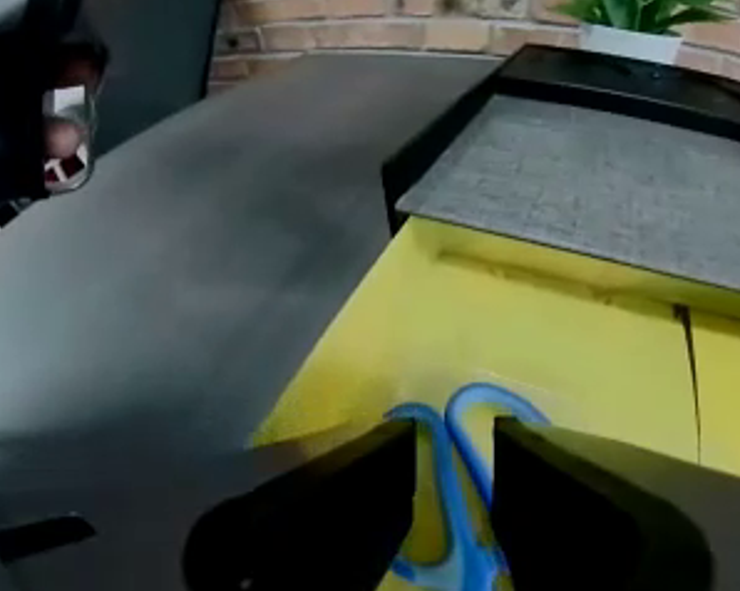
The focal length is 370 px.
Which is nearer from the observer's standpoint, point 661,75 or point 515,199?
point 515,199

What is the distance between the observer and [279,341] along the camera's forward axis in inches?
7.54

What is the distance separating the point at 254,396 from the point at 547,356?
0.130 meters

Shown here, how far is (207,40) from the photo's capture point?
1.882ft

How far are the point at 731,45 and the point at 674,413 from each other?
1.865 feet

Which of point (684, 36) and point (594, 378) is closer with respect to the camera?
point (594, 378)

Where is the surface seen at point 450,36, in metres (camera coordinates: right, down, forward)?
(0.116, -0.416, 0.507)

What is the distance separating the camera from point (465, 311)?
0.172 meters

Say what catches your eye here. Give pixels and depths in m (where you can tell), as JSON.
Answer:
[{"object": "scissors", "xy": [458, 564]}, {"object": "yellow box", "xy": [589, 346], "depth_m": 0.145}]

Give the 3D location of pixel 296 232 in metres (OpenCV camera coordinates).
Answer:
(-0.049, -0.041, 0.250)

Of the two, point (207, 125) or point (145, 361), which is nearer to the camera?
point (145, 361)

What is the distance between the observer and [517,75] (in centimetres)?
20.9

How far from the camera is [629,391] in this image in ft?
0.417

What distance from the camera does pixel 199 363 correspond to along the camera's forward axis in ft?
0.623

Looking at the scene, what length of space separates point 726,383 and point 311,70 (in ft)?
2.097

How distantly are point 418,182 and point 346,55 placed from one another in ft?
1.919

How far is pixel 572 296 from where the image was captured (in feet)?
0.539

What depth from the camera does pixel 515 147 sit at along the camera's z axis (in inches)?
6.66
